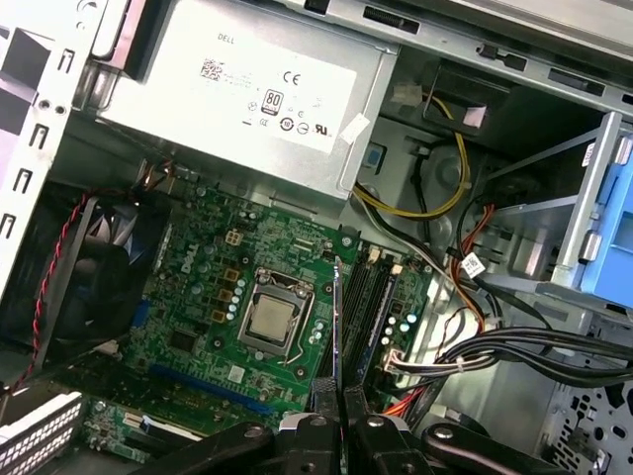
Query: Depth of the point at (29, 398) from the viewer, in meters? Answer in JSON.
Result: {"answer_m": 0.248}
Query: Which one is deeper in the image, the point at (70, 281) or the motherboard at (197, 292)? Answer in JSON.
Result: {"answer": "motherboard at (197, 292)"}
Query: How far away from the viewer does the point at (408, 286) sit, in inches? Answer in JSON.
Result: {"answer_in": 13.1}
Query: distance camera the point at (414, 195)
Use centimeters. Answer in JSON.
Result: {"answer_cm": 34.2}
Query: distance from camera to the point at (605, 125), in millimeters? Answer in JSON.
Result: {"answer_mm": 184}
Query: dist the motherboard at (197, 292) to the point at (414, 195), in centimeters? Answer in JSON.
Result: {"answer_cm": 20.3}
